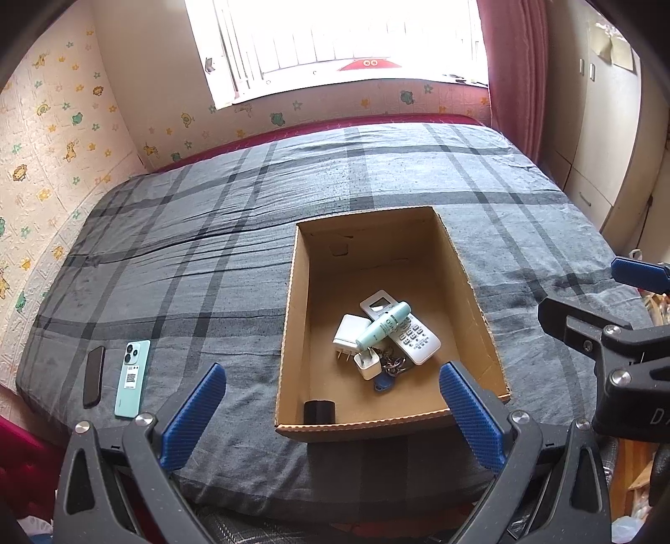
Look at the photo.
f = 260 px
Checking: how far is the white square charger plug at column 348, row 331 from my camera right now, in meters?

0.352

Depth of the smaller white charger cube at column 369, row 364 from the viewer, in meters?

0.310

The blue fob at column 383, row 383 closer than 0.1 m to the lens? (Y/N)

N

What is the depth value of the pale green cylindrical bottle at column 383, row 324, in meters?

0.324

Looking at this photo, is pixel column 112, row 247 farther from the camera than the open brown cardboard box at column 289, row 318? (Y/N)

Y

